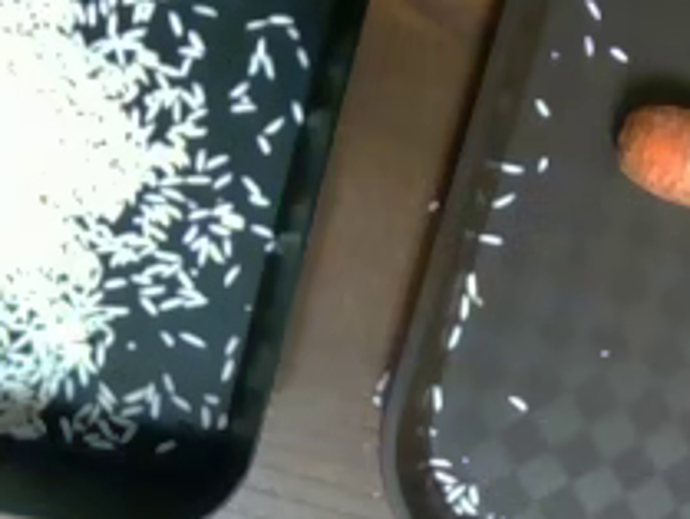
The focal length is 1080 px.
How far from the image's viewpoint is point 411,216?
1.046 feet

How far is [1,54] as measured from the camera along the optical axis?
0.314 meters

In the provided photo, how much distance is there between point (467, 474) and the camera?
0.319 metres

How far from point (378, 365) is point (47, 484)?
0.094 m

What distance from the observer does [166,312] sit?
12.45 inches

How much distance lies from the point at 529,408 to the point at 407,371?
3.9 cm

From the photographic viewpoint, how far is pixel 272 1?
0.315m

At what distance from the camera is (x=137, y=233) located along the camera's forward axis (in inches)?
12.42

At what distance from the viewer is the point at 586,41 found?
1.039ft

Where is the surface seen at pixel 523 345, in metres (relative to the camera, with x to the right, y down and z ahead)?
(0.054, 0.026, 0.318)

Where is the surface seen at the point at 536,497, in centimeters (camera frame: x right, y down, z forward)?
(5.8, 7.1, 31.9)

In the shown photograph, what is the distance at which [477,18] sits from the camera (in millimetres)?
318

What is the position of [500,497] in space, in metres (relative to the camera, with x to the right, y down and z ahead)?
(0.047, 0.071, 0.319)

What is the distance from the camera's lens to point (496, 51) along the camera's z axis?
0.314 m

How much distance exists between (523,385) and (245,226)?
0.093 meters
